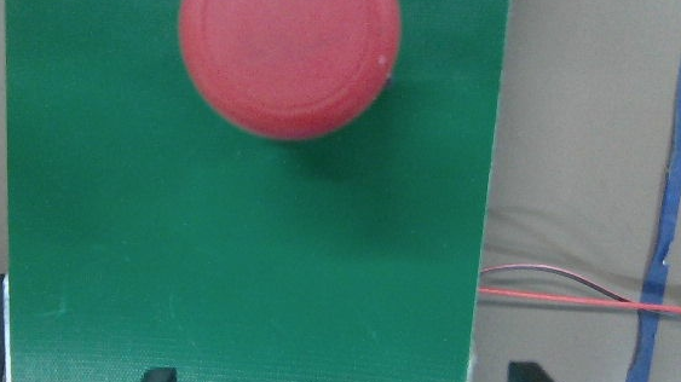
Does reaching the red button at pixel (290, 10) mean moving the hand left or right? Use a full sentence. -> With the gripper as reference, the red button at pixel (290, 10) sits to the left.
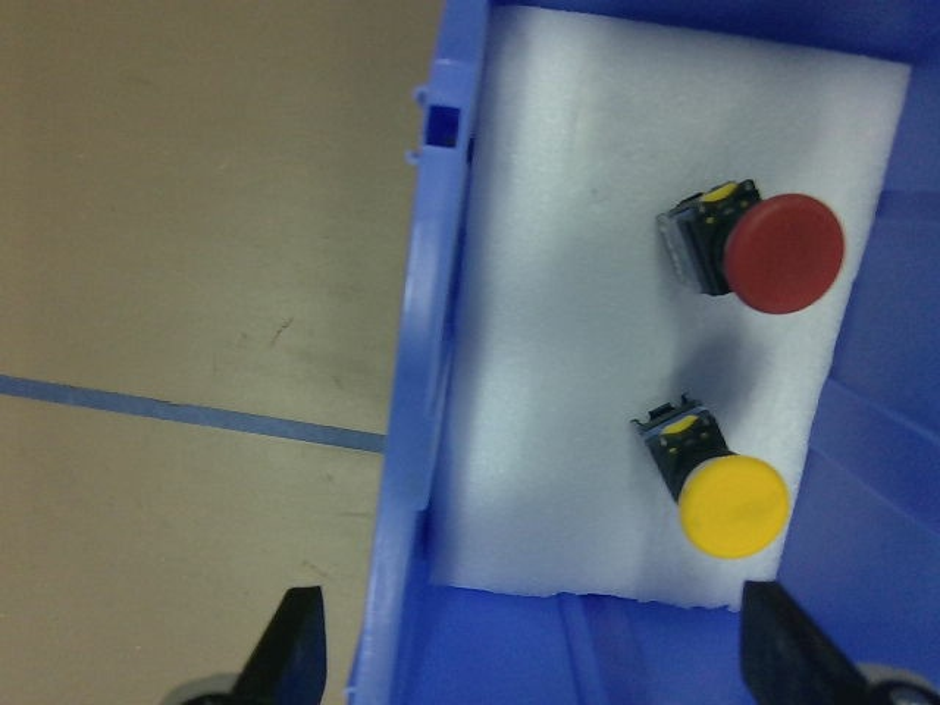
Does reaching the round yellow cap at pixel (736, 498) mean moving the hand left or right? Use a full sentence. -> With the gripper as reference, the round yellow cap at pixel (736, 498) sits to the right.
